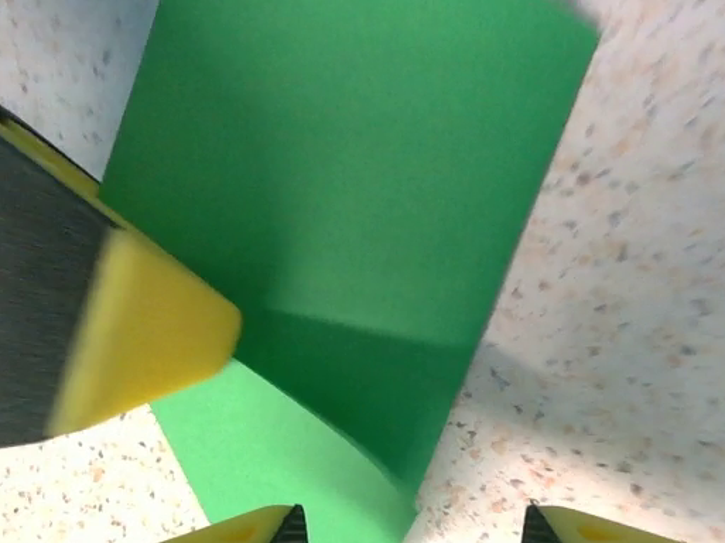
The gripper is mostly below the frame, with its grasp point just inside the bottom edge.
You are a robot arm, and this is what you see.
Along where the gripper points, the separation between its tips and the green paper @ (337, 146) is 3.1 in.
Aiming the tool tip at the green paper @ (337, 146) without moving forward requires 0.8 in left and 2.0 in up.
